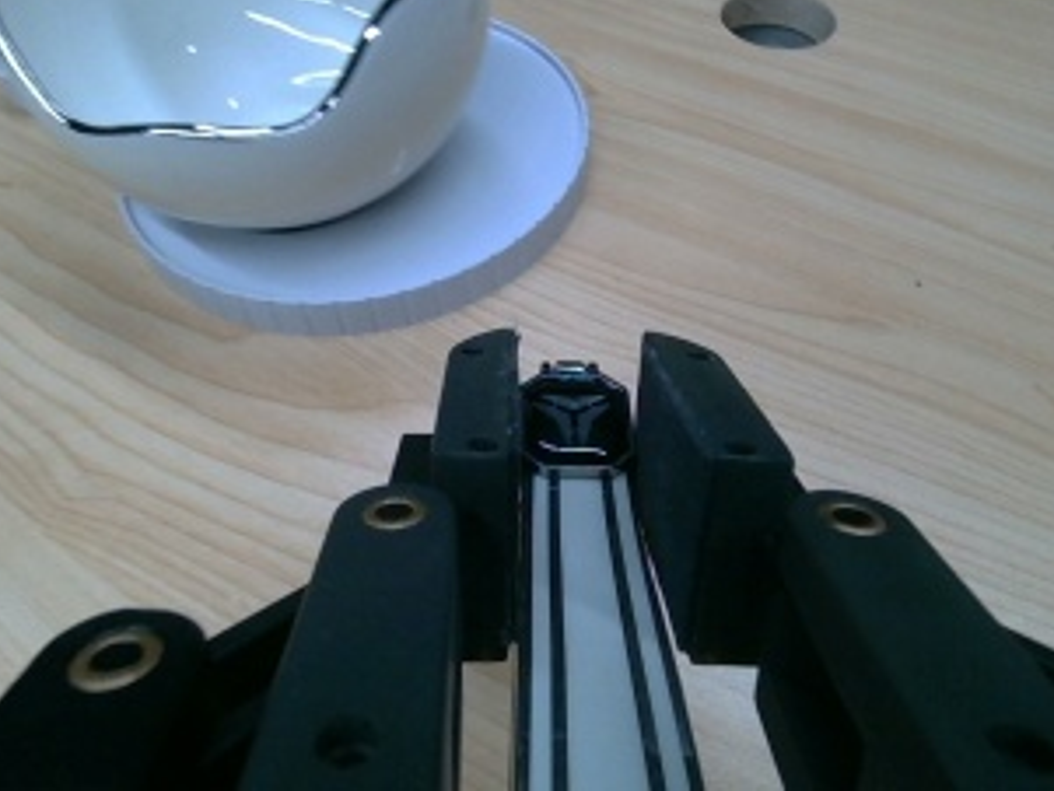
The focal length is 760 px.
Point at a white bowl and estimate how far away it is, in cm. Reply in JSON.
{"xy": [246, 78], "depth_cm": 27.2}
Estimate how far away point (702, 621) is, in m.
0.080
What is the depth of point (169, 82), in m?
0.263
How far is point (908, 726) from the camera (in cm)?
5.0
